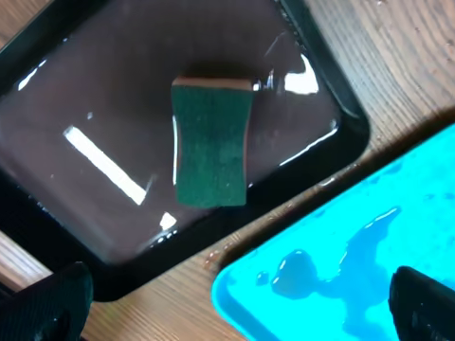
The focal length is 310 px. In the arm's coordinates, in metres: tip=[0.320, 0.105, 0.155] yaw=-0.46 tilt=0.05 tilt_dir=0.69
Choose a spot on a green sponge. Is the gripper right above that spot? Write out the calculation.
Green sponge: at (211, 140)
Spot straight below the gripper: (236, 144)
Error right in the picture ≈ -0.016 m
Error up in the picture ≈ 0.003 m
Picture right, in the arm's axes = (cos(yaw), sin(yaw)) = (cos(-0.46), sin(-0.46)) = (0.896, -0.444)
Picture up, in the arm's axes = (-sin(yaw), cos(yaw)) = (0.444, 0.896)
Move = error right * picture right + error up * picture up = -0.016 * (0.896, -0.444) + 0.003 * (0.444, 0.896) = (-0.013, 0.010) m
Target = tip + move = (0.320, 0.105) + (-0.013, 0.010) = (0.307, 0.115) m
Length of the move = sqrt((-0.013)^2 + 0.010^2) = 0.016 m
Lined up (within 0.02 m)? 0.016 < 0.02, so yes
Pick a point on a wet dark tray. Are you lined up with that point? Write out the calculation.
Wet dark tray: at (51, 162)
Spot straight below the gripper: (236, 144)
Error right in the picture ≈ -0.152 m
Error up in the picture ≈ -0.027 m
Picture right, in the arm's axes = (cos(yaw), sin(yaw)) = (cos(-0.46), sin(-0.46)) = (0.896, -0.444)
Picture up, in the arm's axes = (-sin(yaw), cos(yaw)) = (0.444, 0.896)
Move = error right * picture right + error up * picture up = -0.152 * (0.896, -0.444) + (-0.027) * (0.444, 0.896) = (-0.148, 0.043) m
Target = tip + move = (0.320, 0.105) + (-0.148, 0.043) = (0.172, 0.148) m
Length of the move = sqrt((-0.148)^2 + 0.043^2) = 0.154 m
Lined up (within 0.02 m)? 0.154 >= 0.02, so no
